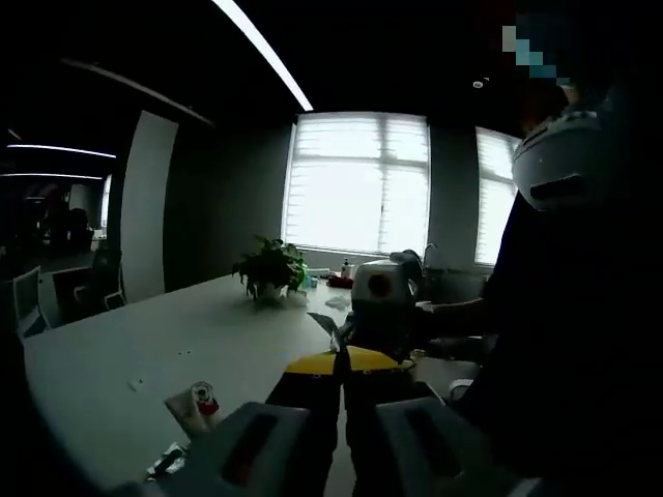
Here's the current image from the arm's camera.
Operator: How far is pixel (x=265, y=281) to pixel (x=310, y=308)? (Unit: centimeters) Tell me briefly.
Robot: About 28 centimetres apart.
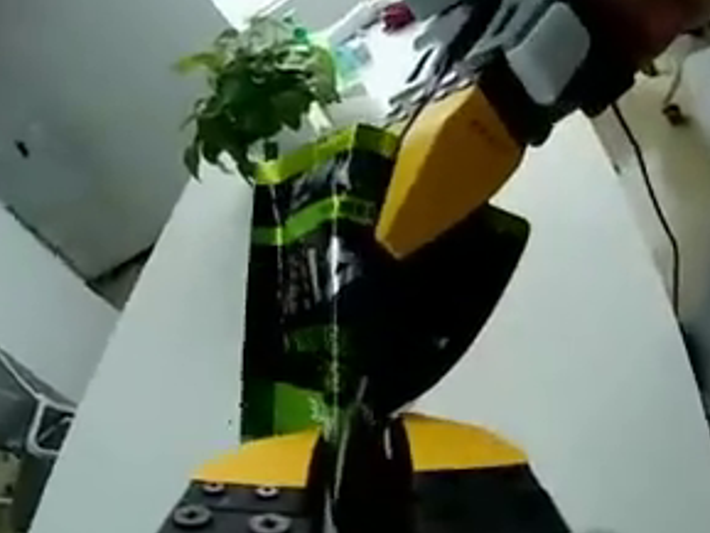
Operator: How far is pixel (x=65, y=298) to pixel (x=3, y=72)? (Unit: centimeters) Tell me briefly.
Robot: About 150 centimetres apart.
